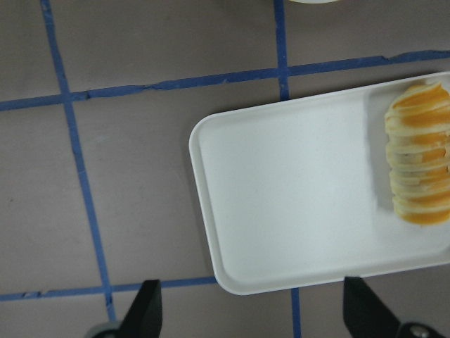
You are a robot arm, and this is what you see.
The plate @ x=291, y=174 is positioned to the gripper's right.
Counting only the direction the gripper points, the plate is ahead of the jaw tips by 21.8 cm.
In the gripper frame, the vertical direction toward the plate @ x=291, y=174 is up.
